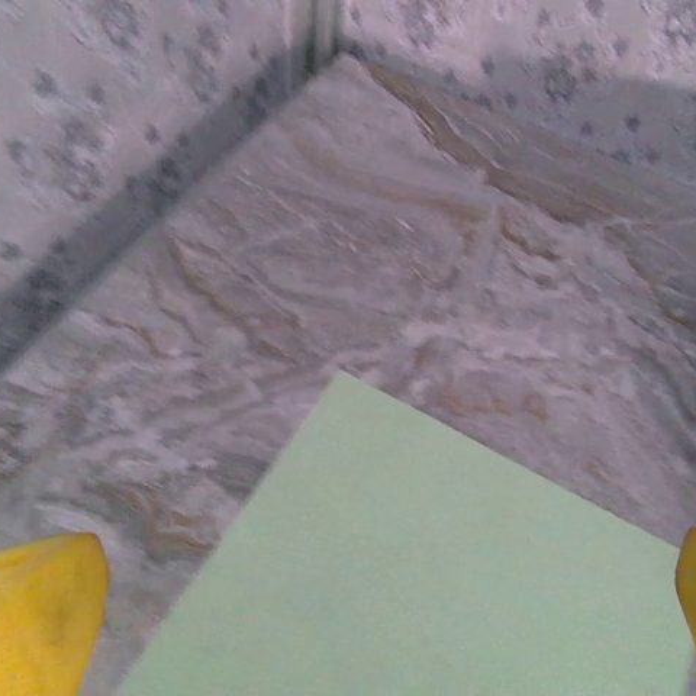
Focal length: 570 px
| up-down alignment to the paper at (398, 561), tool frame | down 5 inches |
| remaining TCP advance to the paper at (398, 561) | 5 inches |
